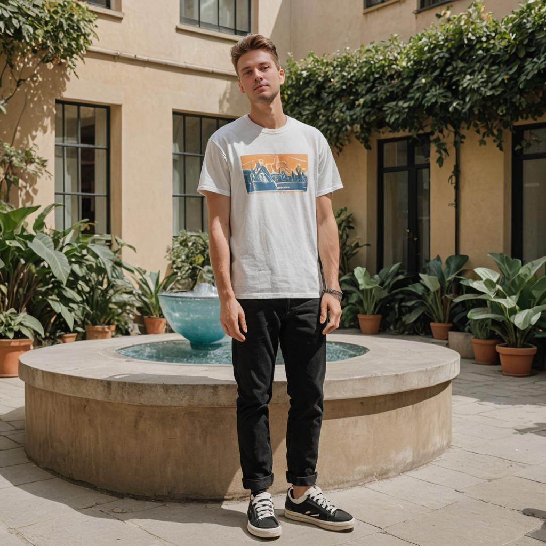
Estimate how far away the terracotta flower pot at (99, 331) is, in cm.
754.3
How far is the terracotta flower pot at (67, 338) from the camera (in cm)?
730.5
